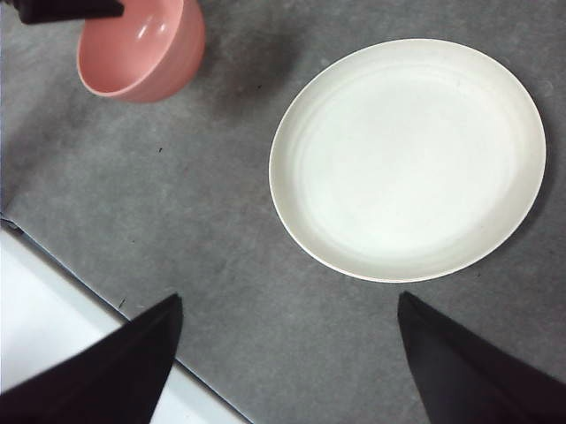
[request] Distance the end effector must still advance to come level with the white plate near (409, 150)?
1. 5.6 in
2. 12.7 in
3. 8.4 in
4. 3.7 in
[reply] 3
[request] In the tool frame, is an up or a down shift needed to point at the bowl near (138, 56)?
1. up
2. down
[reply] 1
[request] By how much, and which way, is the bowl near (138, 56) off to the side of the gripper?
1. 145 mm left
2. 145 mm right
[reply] 1
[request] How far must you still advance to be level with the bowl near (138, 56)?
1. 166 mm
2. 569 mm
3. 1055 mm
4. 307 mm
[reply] 4
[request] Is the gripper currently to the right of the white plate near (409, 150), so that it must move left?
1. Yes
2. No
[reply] 2
